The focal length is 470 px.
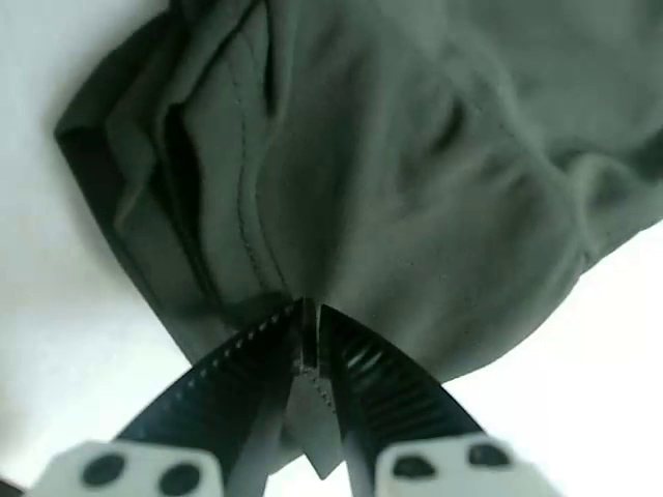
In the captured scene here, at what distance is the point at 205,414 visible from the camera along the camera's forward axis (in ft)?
0.28

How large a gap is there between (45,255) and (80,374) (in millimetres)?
30

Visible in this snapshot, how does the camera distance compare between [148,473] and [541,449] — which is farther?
[541,449]

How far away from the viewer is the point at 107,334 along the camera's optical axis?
0.363ft

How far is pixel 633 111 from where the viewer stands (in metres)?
0.16

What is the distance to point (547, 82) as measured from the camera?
145 mm

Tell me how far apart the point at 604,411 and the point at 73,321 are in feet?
0.68

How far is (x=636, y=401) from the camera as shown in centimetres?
21.0

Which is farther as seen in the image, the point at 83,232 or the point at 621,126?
the point at 621,126

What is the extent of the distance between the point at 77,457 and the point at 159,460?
13 millimetres

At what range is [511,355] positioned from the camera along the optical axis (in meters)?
0.17

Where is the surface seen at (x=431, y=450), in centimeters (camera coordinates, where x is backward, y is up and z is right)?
(-7.6, -3.3, 1.5)

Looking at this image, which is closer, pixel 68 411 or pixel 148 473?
pixel 148 473

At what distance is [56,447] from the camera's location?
11.5 centimetres

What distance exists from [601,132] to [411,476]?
5.35 inches

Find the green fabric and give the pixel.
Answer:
[414,155]

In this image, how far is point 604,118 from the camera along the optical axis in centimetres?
15.5

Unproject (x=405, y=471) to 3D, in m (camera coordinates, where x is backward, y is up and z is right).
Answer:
(-0.072, -0.034, 0.010)
